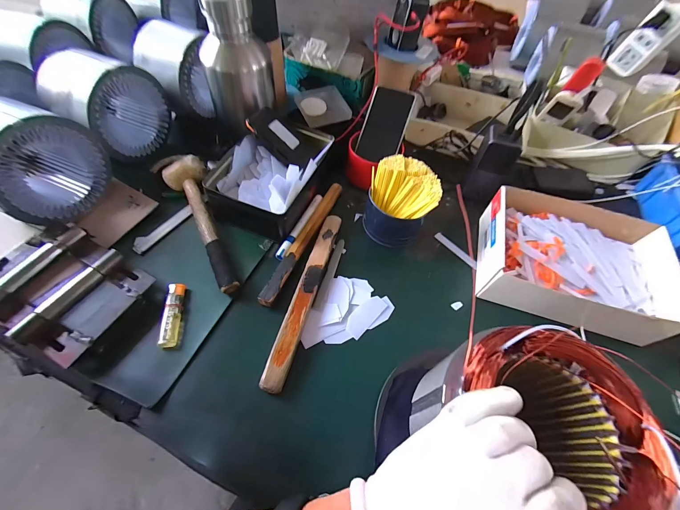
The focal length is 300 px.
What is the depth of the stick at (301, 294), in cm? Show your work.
Endpoints: (333, 215), (268, 393)
Actual span ~ 26.5 cm
Apparent span = sqrt((333 - 268)**2 + (393 - 215)**2) = 189 px
Depth = focal length * actual span / apparent span = 300 * 26.5 / 189 = 42.1 cm
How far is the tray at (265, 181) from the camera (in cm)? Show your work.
Endpoints: (303, 128), (262, 236)
Actual span ~ 19.6 cm
Apparent span = sqrt((303 - 262)**2 + (236 - 128)**2) = 116 px
Depth = focal length * actual span / apparent span = 300 * 19.6 / 116 = 50.7 cm
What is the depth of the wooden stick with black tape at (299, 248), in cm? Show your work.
Endpoints: (338, 184), (261, 305)
Actual span ~ 22.8 cm
Apparent span = sqrt((338 - 261)**2 + (305 - 184)**2) = 143 px
Depth = focal length * actual span / apparent span = 300 * 22.8 / 143 = 47.8 cm
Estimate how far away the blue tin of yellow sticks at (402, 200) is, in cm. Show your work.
Endpoints: (397, 154), (397, 246)
Actual span ~ 14.3 cm
Apparent span = 246 - 154 = 92 px
Depth = focal length * actual span / apparent span = 300 * 14.3 / 92 = 46.6 cm
